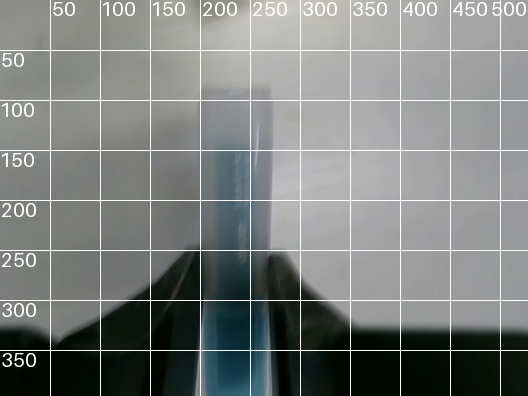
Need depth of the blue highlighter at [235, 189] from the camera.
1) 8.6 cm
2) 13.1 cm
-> 2) 13.1 cm
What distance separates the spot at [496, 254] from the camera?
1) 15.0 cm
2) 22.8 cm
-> 2) 22.8 cm
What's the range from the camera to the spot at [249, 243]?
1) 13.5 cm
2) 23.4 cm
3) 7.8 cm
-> 1) 13.5 cm
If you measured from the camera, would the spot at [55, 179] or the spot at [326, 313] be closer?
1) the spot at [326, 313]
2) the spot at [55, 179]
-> 1) the spot at [326, 313]
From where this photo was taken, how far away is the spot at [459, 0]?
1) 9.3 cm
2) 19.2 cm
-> 2) 19.2 cm
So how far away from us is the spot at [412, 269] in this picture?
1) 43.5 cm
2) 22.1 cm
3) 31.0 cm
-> 2) 22.1 cm
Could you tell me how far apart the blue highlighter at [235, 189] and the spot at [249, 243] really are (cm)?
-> 1.9 cm
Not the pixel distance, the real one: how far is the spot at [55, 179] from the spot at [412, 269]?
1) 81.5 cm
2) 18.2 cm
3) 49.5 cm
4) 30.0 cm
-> 2) 18.2 cm
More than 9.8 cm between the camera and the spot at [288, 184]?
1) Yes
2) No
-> 1) Yes
